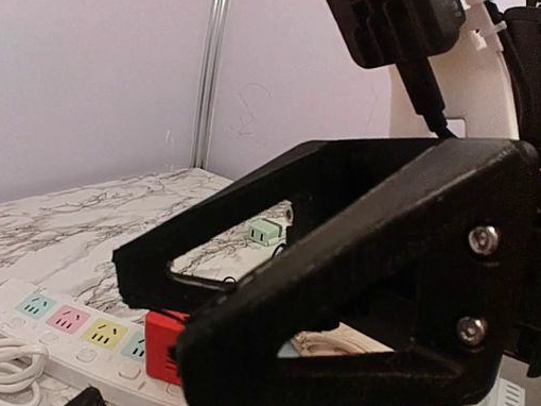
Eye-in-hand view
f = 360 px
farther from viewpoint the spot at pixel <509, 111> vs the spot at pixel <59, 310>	spot at pixel <59, 310>
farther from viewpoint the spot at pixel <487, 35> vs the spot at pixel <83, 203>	spot at pixel <83, 203>
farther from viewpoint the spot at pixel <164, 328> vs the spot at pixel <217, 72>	spot at pixel <217, 72>
